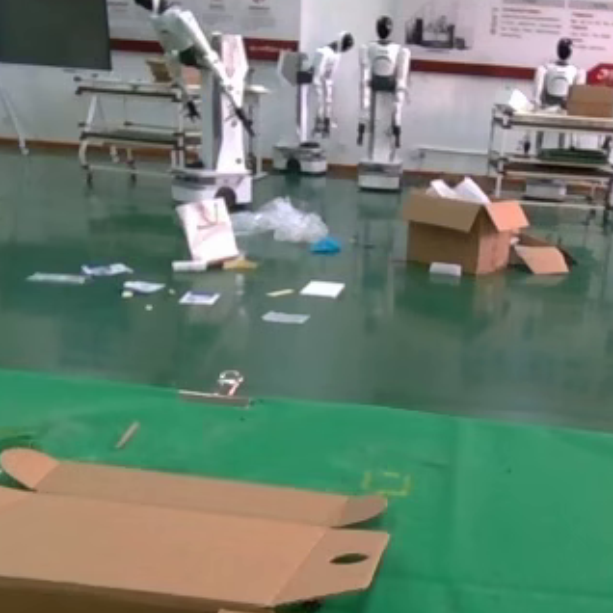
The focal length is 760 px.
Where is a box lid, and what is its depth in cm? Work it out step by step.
Location: (43, 473)
Edges: (3, 466), (375, 516)
Size in the image = sqrt((375 - 3)^2 + (516 - 466)^2) = 375 px
Actual size: about 29.2 cm
Distance from the camera = focal length * actual size / size in the image = 760 * 29.2 / 375 = 59.2 cm
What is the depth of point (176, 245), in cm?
426.7
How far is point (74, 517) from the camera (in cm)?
51.7
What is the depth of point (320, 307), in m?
3.551
